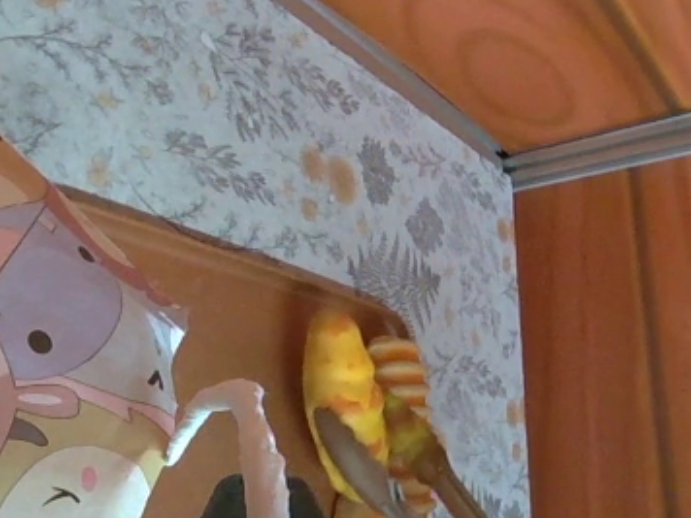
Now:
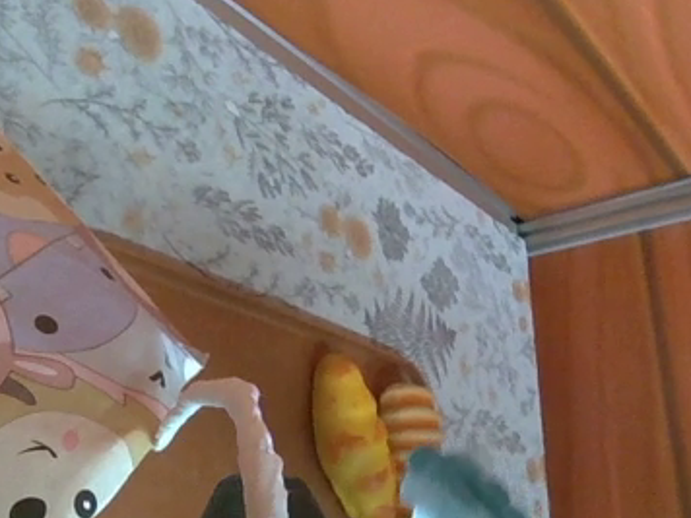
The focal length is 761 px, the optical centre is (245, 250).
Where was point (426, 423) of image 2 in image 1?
[412, 379]
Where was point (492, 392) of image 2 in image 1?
[475, 337]
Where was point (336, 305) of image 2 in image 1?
[319, 255]
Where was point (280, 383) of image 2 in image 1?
[264, 342]
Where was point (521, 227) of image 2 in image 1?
[506, 162]
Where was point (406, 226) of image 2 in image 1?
[392, 166]
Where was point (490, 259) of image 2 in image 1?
[475, 197]
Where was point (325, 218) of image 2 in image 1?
[307, 161]
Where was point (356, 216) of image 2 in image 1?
[340, 157]
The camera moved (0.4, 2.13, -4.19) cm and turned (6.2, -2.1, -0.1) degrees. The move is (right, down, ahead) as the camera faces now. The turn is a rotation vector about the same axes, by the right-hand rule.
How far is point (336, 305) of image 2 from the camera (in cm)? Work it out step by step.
Match in image 1: (319, 255)
Lens distortion: small
Without the rotation = (319, 255) rotated by (-6.2, 2.1, 0.1) degrees = (348, 338)
Disparity in y = 338 − 305 = 33 px
Pixels from centre = 338 − 250 = 88 px
Depth = (focal length × move down − pixels from centre × move ahead) ÷ disparity = (761 × 2.13 − 88 × (-4.19)) ÷ 33 = (1620.93 − (-368.72)) ÷ 33 = 1989.65 ÷ 33 = 60.3 cm
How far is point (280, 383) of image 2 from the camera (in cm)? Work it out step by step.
Match in image 1: (264, 342)
Lens distortion: small
Without the rotation = (264, 342) rotated by (-6.2, 2.1, 0.1) degrees = (292, 427)
Disparity in y = 427 − 383 = 44 px
Pixels from centre = 427 − 250 = 177 px
Depth = (focal length × move down − pixels from centre × move ahead) ÷ disparity = (761 × 2.13 − 177 × (-4.19)) ÷ 44 = (1620.93 − (-741.63)) ÷ 44 = 2362.56 ÷ 44 = 53.7 cm
